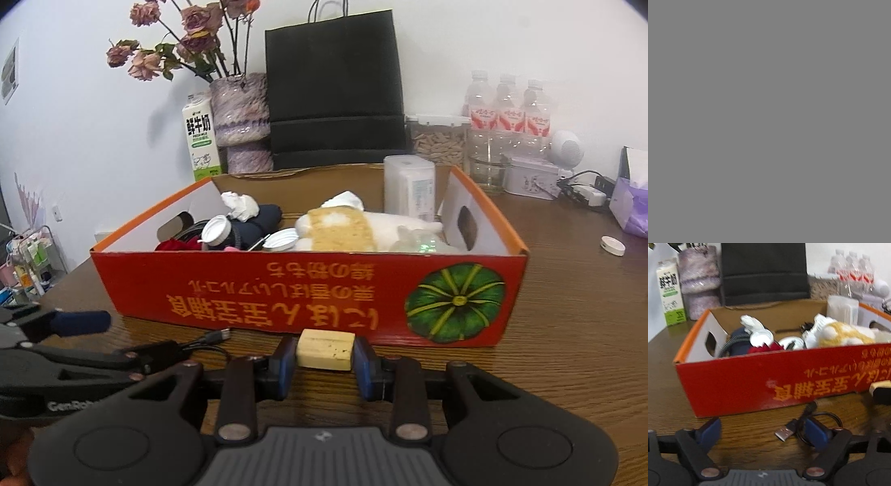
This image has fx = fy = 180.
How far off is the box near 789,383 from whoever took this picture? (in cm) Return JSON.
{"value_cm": 17.4}
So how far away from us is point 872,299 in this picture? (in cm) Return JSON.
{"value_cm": 54.0}
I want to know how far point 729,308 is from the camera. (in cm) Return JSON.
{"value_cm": 34.8}
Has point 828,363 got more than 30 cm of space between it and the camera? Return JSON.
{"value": false}
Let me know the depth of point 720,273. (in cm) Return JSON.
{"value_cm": 51.6}
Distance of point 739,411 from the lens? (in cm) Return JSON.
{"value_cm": 18.6}
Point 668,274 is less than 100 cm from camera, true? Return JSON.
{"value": true}
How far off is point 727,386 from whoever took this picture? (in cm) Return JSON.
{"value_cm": 16.4}
